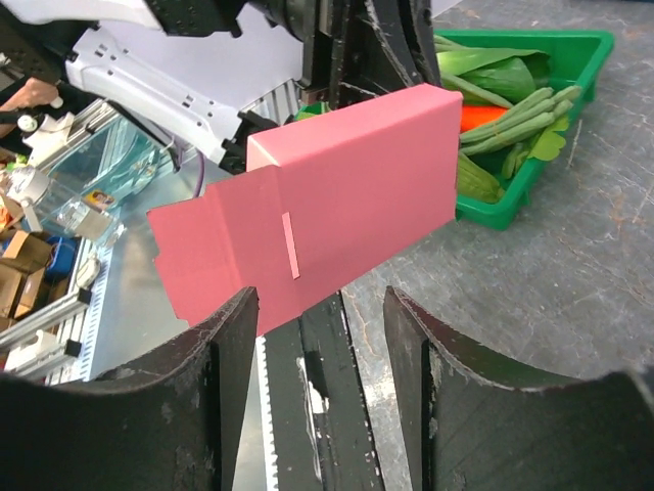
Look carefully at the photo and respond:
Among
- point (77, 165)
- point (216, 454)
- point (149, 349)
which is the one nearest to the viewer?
point (216, 454)

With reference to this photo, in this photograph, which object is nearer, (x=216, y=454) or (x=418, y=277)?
(x=216, y=454)

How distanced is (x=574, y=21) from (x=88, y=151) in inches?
46.11

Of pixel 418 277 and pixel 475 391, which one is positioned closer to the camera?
pixel 475 391

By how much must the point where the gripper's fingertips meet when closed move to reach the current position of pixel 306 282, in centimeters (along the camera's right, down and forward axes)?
(-0.6, -0.2, 3.3)

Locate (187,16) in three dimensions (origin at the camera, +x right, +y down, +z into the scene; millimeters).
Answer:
(-107, -178, 308)

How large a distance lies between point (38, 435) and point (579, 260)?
17.29 inches

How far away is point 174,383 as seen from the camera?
6.8 cm

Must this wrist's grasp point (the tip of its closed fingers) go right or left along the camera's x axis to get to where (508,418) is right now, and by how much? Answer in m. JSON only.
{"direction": "right", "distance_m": 0.026}

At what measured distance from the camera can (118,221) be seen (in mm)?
852

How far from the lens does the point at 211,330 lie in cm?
10.0

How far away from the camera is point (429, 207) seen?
231 mm

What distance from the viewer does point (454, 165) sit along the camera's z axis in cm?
22.9

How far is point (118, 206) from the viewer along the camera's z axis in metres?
0.89

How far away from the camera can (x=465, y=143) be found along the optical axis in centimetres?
45.9

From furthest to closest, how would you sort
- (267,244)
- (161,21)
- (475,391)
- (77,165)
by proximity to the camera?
(77,165), (161,21), (267,244), (475,391)

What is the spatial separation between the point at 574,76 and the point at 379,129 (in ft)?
1.39

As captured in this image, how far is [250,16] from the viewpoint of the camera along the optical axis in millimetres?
689

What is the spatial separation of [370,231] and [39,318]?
2.787 ft

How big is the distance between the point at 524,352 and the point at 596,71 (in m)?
0.29

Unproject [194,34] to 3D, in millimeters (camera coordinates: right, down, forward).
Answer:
(-106, -172, 321)

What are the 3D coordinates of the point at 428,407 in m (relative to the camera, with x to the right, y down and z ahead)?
(0.023, 0.036, 0.089)

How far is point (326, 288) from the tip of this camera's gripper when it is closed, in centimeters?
4.2

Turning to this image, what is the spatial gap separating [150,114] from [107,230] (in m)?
0.46

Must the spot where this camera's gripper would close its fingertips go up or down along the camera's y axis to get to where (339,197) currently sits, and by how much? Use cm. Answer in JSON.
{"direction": "up", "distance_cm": 4.0}

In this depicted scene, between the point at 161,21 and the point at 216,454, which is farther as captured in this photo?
the point at 161,21

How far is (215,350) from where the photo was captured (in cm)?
9.2
